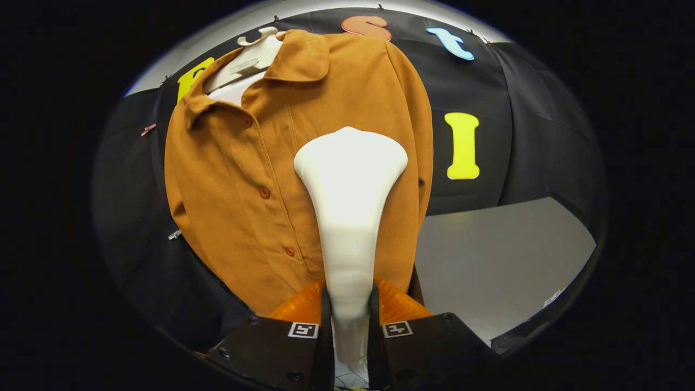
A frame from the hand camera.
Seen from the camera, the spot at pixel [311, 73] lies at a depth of 13.0 cm.
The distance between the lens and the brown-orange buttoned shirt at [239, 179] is 18.9 cm.
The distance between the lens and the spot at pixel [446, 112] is 50.3 cm.
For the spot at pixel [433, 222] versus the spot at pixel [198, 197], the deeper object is the spot at pixel [433, 222].
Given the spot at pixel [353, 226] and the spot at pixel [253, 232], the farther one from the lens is the spot at pixel [253, 232].
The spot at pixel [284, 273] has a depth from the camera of 24.2 cm.
